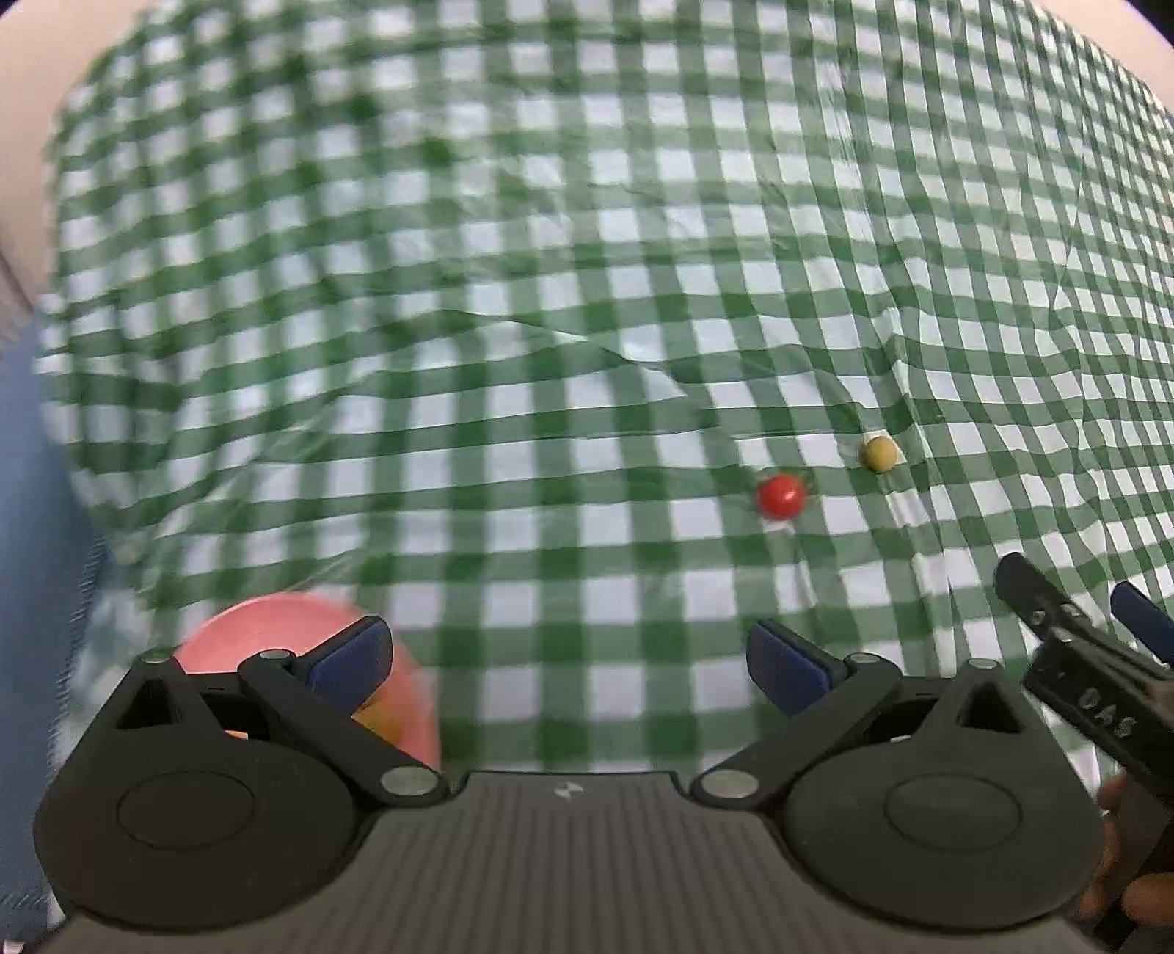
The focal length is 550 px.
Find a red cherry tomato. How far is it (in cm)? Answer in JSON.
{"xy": [780, 494], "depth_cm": 34.2}
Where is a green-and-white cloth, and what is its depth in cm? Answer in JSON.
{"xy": [450, 316], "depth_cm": 43.8}
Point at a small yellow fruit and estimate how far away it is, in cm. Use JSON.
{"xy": [882, 455], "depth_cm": 36.7}
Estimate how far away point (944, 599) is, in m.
0.298
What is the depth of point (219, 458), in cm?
39.5
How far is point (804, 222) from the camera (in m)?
0.439
